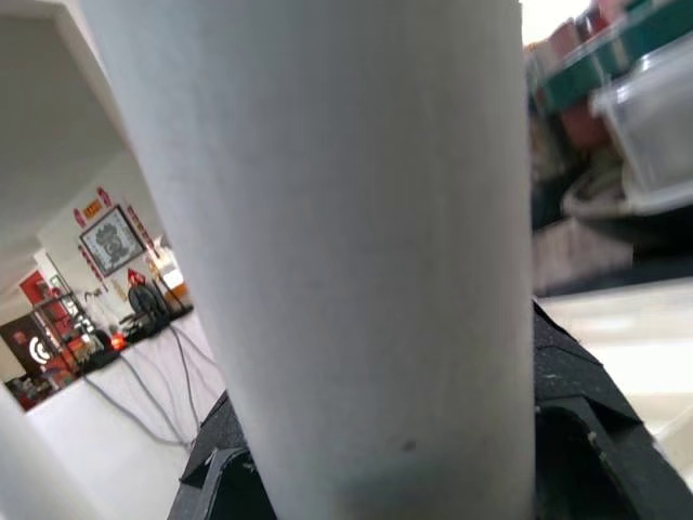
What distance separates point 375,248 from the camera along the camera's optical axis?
47 millimetres

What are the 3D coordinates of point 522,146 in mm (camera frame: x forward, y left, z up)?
(52, -21, 13)

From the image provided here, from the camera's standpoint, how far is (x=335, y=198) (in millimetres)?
45

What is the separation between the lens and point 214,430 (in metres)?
0.071

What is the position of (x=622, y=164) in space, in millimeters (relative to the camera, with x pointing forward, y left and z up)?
(488, -305, 103)

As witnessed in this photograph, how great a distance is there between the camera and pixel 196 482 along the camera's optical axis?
2.53 inches

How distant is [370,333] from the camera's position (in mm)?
51

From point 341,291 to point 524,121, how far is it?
29mm

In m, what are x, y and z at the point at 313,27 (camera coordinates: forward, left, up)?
(0.040, 0.003, 0.021)

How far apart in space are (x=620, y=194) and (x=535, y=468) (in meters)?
0.514

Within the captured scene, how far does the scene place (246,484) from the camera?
6.3 cm

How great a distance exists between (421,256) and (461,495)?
0.035m

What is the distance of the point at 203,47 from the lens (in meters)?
0.041

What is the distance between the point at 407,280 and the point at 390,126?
1.7 cm

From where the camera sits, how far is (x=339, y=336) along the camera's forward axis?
0.051m

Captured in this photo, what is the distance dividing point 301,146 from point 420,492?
0.047 metres

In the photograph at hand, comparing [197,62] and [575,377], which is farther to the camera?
[575,377]

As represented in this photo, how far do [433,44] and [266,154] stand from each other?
0.019m

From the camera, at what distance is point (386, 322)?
51 millimetres
